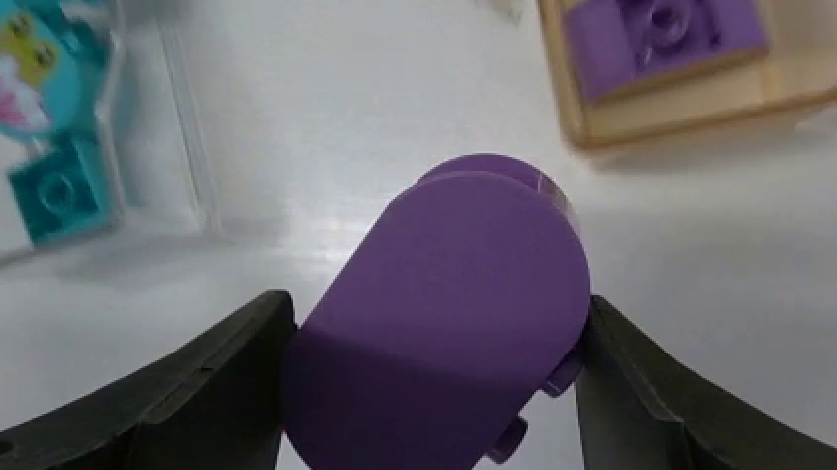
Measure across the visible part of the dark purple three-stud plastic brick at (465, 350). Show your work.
True span ≈ 3.7 cm
Opposite edges: (347, 264), (531, 398)
Apparent span = √((531 − 347)² + (398 − 264)²) = 228 px
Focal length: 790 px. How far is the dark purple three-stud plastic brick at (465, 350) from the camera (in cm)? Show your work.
Distance = focal length × true span ÷ apparent span = 790 × 3.7 ÷ 228 = 12.8 cm
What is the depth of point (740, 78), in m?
0.267
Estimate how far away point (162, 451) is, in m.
0.085
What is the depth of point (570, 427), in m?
0.268
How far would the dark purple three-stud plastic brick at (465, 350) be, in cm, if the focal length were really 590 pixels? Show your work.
Distance = focal length × true span ÷ apparent span = 590 × 3.7 ÷ 228 = 9.6 cm
